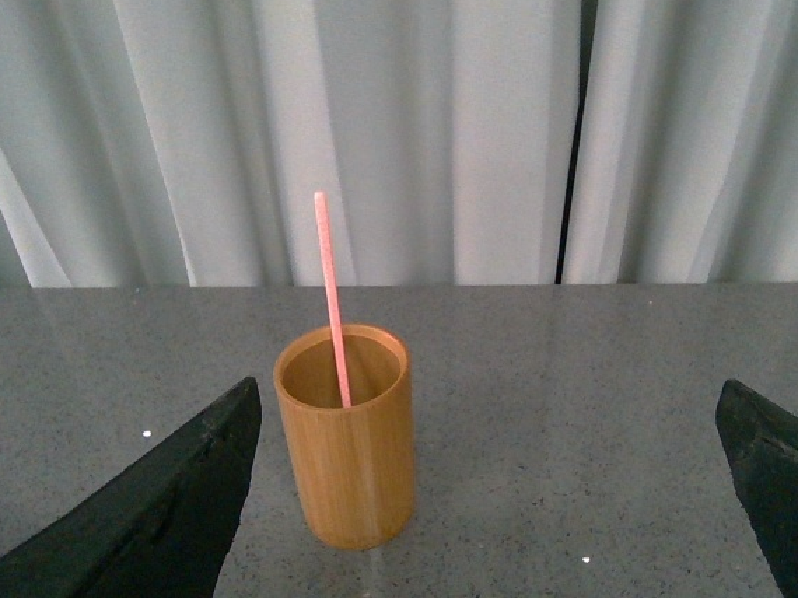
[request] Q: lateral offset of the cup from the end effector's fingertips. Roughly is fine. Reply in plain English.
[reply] 5 centimetres to the left to line up with the cup.
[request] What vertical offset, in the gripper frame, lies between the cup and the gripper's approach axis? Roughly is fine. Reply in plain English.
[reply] 18 centimetres down in the wrist view.
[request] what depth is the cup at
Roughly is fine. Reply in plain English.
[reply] Approximately 32 centimetres.
